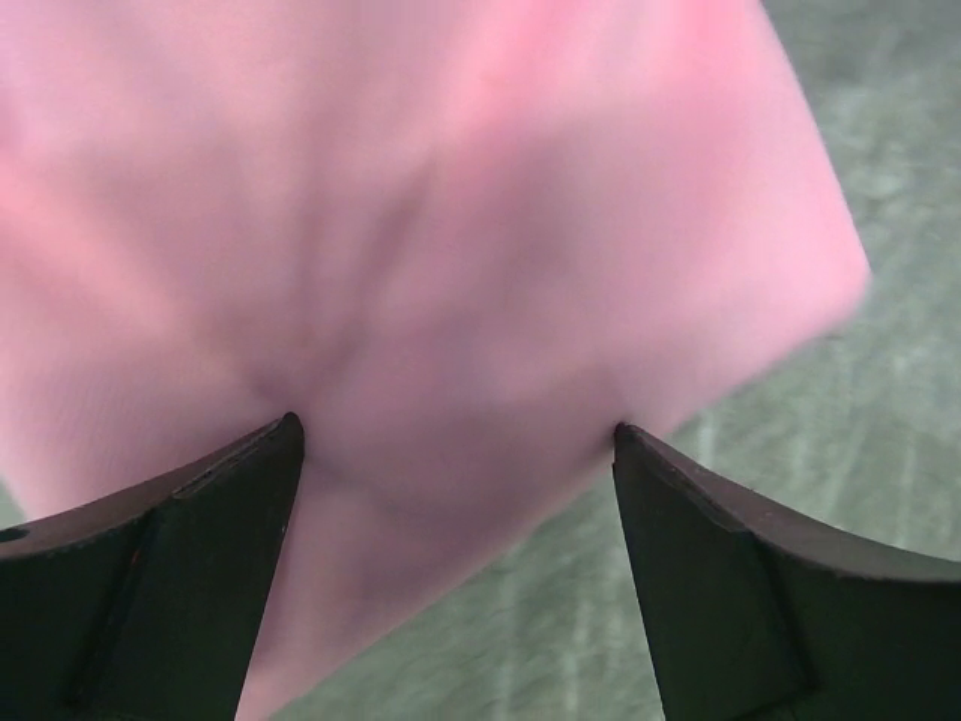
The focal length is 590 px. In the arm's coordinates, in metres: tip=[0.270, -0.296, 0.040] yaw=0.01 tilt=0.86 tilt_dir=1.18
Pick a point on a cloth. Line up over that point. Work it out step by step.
Cloth: at (472, 233)
Going straight down, the gripper lands at: (450, 431)
Gap right in the picture ~ 0.006 m
Gap up in the picture ~ 0.051 m
Picture right, in the arm's axes = (cos(yaw), sin(yaw)) = (cos(0.01), sin(0.01)) = (1.000, 0.010)
Picture up, in the arm's axes = (-sin(yaw), cos(yaw)) = (-0.010, 1.000)
Move = gap right * picture right + gap up * picture up = 0.006 * (1.000, 0.010) + 0.051 * (-0.010, 1.000) = (0.005, 0.051) m
Target = tip + move = (0.270, -0.296) + (0.005, 0.051) = (0.275, -0.245) m
Length of the move = sqrt(0.005**2 + 0.051**2) = 0.051 m
Lined up to begin with (within 0.02 m)? 0.051 >= 0.02, so no
